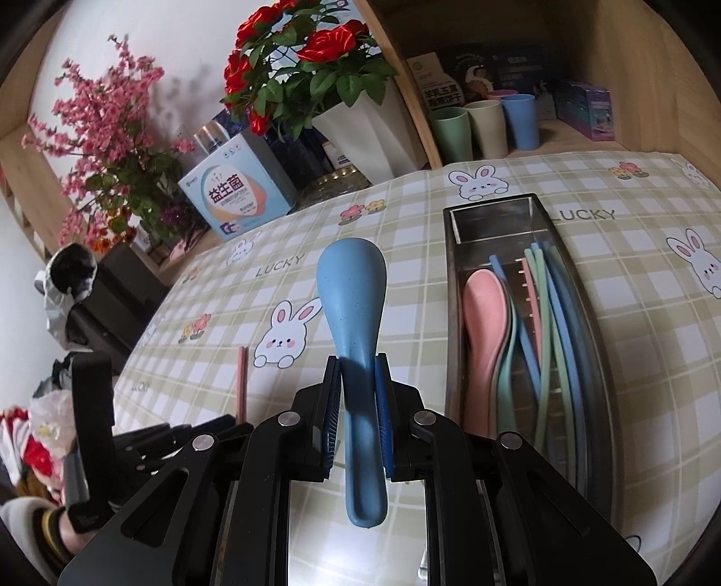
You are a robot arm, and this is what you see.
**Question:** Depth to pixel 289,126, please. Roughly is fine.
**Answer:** 42 cm

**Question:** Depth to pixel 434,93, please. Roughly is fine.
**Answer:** 46 cm

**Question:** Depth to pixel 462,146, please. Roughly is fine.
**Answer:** 39 cm

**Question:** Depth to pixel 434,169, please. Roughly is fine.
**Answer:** 41 cm

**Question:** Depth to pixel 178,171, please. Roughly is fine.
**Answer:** 88 cm

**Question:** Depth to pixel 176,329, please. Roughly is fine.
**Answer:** 44 cm

